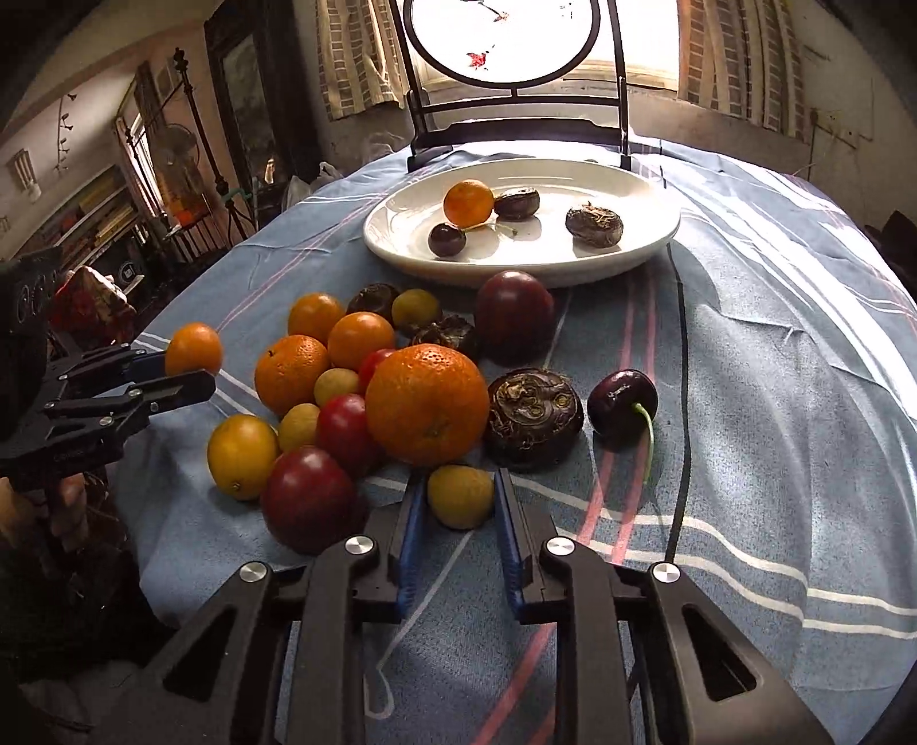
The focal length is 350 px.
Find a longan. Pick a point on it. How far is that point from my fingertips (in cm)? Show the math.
Where the fingertips would meet: at (464, 487), depth: about 12.9 cm
Longan: at (459, 495), depth: about 11.5 cm
Forward = object depth - fingertip depth = 11.5 - 12.9 = -1.4 cm
Right of the fingertips: about -0.1 cm
Down from the fingertips: about -0.1 cm
Distance = sqrt(forward^2 + right^2 + down^2) = sqrt((-1.4)^2 + (-0.1)^2 + (-0.1)^2) = 1.4 cm
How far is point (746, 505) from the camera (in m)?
0.097
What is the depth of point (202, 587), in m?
0.094
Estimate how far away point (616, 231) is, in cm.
20.9
